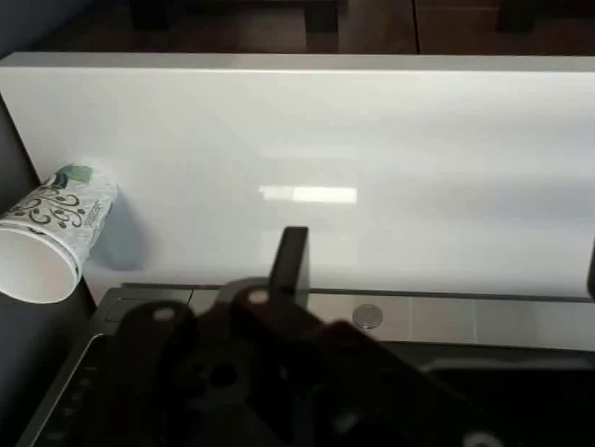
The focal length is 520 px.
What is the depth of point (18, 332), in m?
0.545
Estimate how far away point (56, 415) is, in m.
0.498
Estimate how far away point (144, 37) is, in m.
0.548
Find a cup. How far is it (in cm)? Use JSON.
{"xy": [29, 248], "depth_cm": 44.3}
